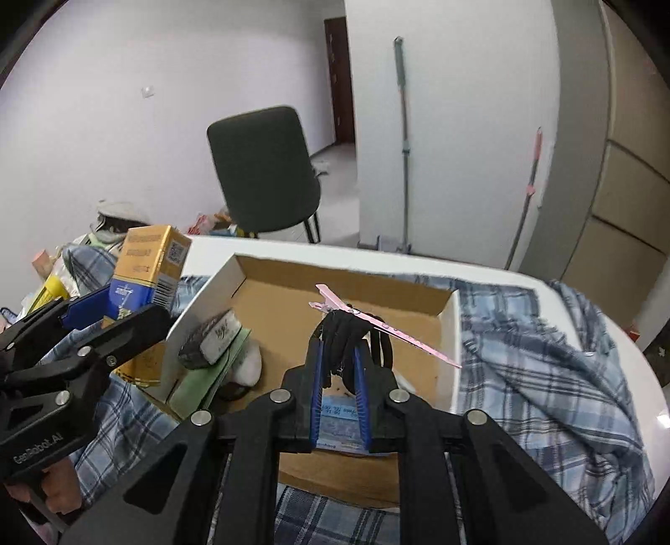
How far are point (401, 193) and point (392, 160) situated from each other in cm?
17.9

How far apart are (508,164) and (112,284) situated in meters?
1.32

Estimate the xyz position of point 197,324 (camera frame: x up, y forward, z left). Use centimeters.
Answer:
(-4.6, 23.7, 14.0)

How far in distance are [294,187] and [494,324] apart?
941 mm

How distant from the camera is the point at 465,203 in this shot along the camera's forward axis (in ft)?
3.63

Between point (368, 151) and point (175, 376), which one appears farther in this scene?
point (368, 151)

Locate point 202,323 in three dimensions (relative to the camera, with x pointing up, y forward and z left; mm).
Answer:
(-45, 242, 138)

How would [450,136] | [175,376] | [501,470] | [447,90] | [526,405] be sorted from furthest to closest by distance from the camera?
1. [450,136]
2. [447,90]
3. [175,376]
4. [526,405]
5. [501,470]

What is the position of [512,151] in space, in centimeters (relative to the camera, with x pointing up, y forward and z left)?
(57.1, 83.6, -79.7)

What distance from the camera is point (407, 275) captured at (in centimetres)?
30.0

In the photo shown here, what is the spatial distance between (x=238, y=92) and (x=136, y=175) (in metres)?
1.21

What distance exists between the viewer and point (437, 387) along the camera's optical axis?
18.7cm

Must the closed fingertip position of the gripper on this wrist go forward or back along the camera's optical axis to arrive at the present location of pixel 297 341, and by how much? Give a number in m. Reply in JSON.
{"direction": "forward", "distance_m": 0.108}

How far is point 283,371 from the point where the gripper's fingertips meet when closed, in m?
0.11

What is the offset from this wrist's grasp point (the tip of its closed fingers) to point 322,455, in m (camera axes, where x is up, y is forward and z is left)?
(-0.095, 0.032, 0.009)

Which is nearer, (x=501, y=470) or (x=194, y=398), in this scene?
(x=501, y=470)

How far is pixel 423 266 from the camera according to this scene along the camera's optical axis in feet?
1.03

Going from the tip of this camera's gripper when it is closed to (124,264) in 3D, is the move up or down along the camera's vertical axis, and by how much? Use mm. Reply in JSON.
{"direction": "up", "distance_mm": 46}

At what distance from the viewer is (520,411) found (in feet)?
0.53

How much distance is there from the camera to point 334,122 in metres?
3.53

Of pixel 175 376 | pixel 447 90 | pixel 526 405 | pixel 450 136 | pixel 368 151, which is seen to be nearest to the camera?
pixel 526 405

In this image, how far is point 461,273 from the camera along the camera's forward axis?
0.985 feet

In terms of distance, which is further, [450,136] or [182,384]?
[450,136]

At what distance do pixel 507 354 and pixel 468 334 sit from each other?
47 mm

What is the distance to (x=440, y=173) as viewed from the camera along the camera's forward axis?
42.11 inches

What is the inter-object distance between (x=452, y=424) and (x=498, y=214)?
1313mm

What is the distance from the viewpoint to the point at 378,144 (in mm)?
1098
